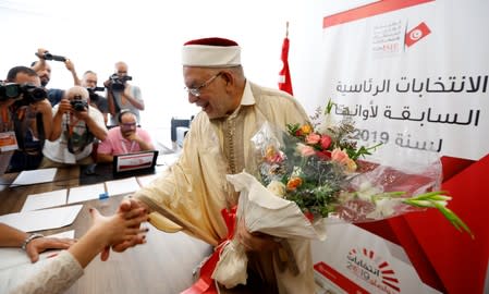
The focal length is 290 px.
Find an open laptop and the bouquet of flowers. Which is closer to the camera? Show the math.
Open laptop: at (134, 163), depth ≈ 192.0 cm
Bouquet of flowers: at (321, 188), depth ≈ 73.7 cm
Depths: 73.7 < 192.0
Closer to the camera: bouquet of flowers
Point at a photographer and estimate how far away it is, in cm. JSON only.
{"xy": [73, 131], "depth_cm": 202.9}
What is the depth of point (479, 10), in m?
1.14
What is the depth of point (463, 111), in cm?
120.0
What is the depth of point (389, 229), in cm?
148.1
